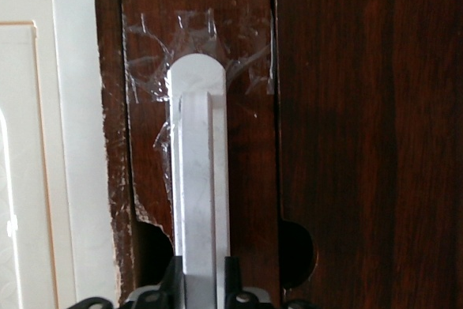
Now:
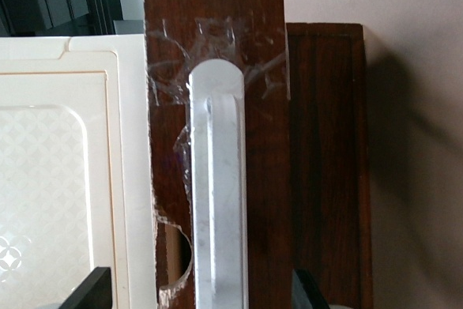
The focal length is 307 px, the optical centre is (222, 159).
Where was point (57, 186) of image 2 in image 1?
out of view
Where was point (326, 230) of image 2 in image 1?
[402, 290]
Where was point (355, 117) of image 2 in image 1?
[461, 98]
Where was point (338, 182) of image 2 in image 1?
[426, 210]
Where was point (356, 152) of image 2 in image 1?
[460, 160]
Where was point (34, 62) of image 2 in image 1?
out of view
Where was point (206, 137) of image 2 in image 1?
moved
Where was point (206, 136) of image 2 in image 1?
moved
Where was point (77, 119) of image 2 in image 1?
out of view
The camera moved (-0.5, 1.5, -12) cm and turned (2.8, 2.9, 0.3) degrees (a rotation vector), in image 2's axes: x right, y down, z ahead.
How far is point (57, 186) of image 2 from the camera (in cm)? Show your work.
Match in image 1: out of view, so can't triangulate
Estimated depth: about 29.6 cm
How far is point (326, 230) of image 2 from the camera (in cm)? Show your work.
Match in image 1: (402, 290)
Lens distortion: small
Without the rotation = (402, 290) rotated by (-2.8, -2.9, -0.3) degrees = (386, 303)
Parallax in y = 303 - 230 = 73 px
Pixels from centre = 303 - 159 = 144 px
Depth = (focal length * move down - pixels from centre * move ahead) / parallax = (307 * 1.5 - 144 * (-12)) / 73 = (460.5 - (-1728)) / 73 = 2188.5 / 73 = 30.0 cm
